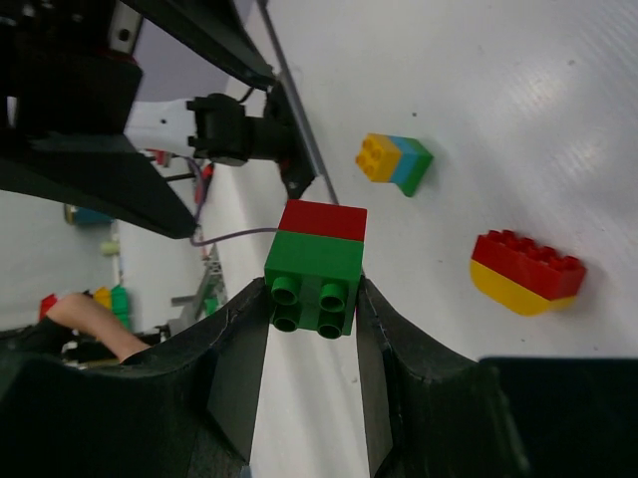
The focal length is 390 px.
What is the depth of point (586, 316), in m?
0.249
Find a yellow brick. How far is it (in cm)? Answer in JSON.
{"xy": [377, 158], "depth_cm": 33.5}
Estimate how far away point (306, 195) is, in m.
0.558
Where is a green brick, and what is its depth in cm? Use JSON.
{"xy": [311, 271], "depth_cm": 12.6}
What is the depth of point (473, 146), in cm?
31.9
